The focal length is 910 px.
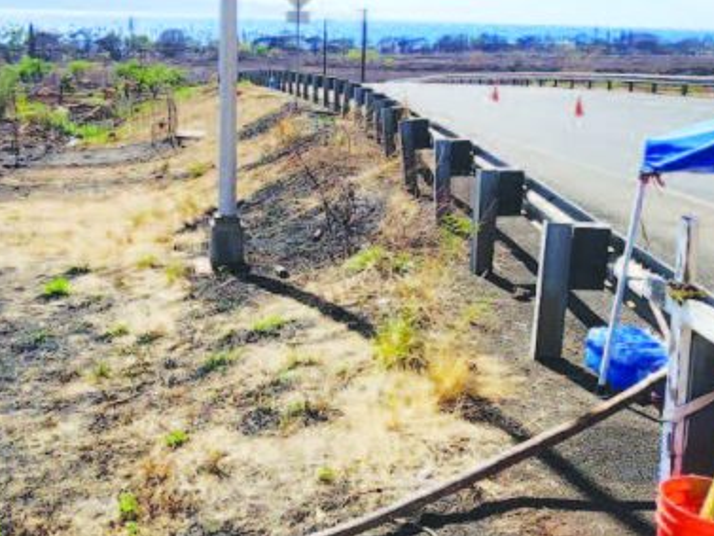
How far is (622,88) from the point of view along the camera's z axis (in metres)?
42.4

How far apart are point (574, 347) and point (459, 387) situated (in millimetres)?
1348

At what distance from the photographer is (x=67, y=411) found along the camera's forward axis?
6363 millimetres

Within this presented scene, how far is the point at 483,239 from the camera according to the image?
8.12 m

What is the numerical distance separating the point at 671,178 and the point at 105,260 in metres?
9.93

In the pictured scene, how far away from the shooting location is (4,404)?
257 inches

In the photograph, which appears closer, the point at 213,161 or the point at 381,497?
the point at 381,497

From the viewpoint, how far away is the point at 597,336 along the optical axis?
20.2 feet

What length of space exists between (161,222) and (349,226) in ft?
12.9

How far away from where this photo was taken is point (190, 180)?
1646 cm

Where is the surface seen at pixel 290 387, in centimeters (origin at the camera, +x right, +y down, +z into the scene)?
(-48, 81, 633)

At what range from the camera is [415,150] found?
461 inches

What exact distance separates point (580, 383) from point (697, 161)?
63.3 inches

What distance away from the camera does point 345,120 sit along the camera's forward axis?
57.0 feet

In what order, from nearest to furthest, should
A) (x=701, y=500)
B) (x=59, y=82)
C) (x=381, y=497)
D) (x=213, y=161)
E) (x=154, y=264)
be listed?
(x=701, y=500)
(x=381, y=497)
(x=154, y=264)
(x=213, y=161)
(x=59, y=82)

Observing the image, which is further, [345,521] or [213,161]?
[213,161]

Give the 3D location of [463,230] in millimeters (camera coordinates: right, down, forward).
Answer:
(980, -384, 9106)

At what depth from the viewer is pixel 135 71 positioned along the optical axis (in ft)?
148

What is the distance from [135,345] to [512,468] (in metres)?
3.92

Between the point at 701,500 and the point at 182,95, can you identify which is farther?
the point at 182,95

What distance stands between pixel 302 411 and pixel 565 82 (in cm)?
4312

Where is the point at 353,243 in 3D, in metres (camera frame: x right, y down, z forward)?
(-0.08, -0.27, 9.71)

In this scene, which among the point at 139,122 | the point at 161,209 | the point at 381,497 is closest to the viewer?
the point at 381,497
